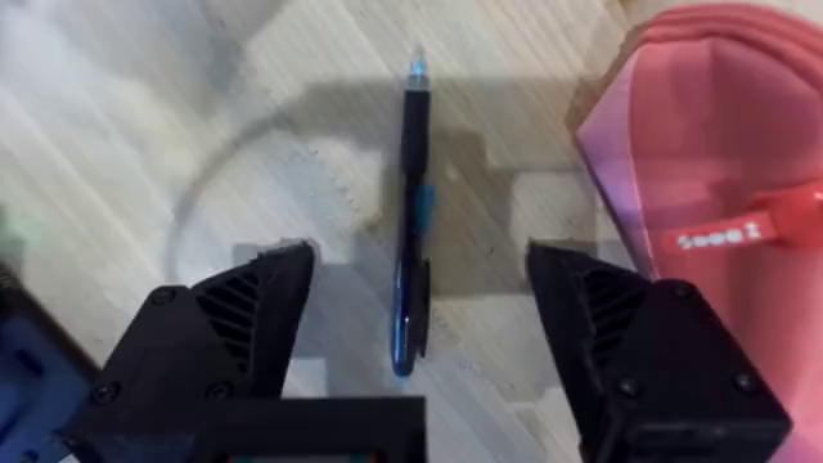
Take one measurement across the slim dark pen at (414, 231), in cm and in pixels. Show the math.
Real span ≈ 14.0 cm
Edge pixels: (407, 375), (423, 59)
Span in the image = √((423 - 407)² + (375 - 59)²) = 316 px
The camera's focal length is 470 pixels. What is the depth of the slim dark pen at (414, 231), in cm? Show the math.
Distance = focal length × real span / span in the image = 470 × 14.0 / 316 = 20.8 cm
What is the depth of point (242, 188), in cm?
20.9
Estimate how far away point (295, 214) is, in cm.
21.1
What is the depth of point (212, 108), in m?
0.202
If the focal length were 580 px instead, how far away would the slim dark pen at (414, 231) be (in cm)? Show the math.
Distance = focal length × real span / span in the image = 580 × 14.0 / 316 = 25.7 cm
